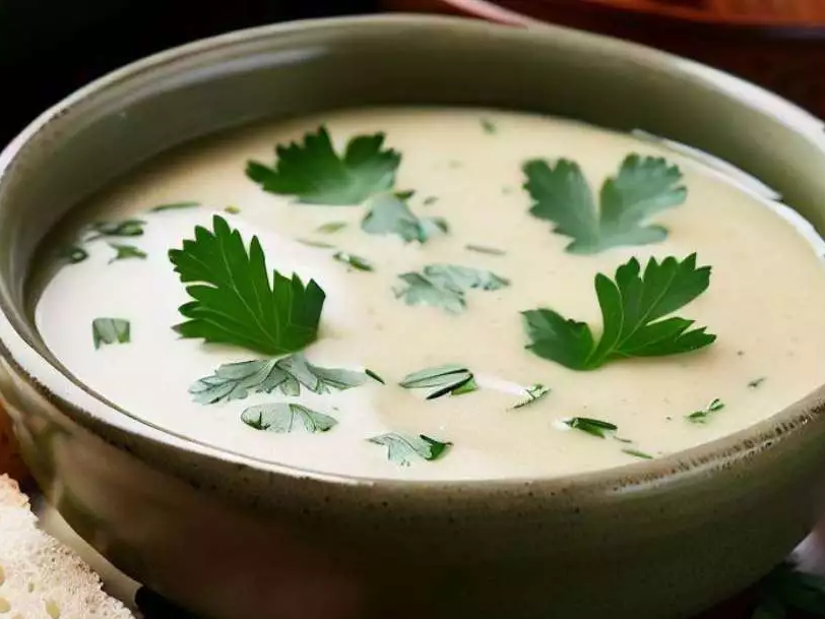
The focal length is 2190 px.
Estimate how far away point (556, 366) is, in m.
0.359
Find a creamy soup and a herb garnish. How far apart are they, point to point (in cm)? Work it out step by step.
Creamy soup: pixel (450, 297), depth ≈ 37.7 cm
Herb garnish: pixel (627, 317), depth ≈ 36.1 cm
Difference in the image plane ≈ 2.9 cm
Depth difference = 37.7 - 36.1 = 1.6 cm
Total distance = √(difference in the image plane² + depth difference²) = √(2.9² + 1.6²) = 3.3 cm
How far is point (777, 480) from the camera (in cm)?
32.3
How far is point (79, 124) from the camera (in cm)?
40.2
